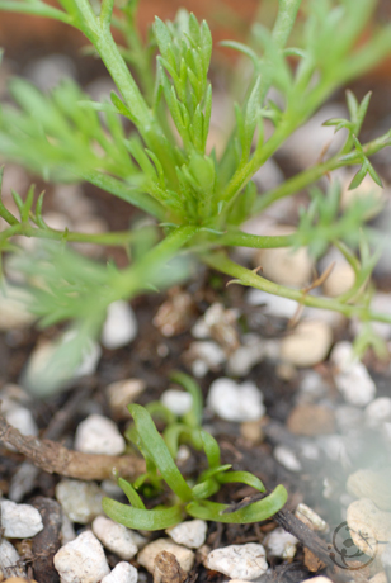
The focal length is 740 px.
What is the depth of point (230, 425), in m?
0.095
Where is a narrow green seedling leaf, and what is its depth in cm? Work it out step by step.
Pixel: (159, 451)
Endpoints: (132, 404), (187, 499)
Size in pixels = sqrt((187 - 132)**2 + (499 - 404)**2) = 110 px
Real size ~ 1.2 cm
Distance = focal length * real size / size in pixels = 740 * 1.2 / 110 = 8.1 cm
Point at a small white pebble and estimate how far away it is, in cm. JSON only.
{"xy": [352, 375], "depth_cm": 9.9}
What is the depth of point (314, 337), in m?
0.102
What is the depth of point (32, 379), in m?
0.099
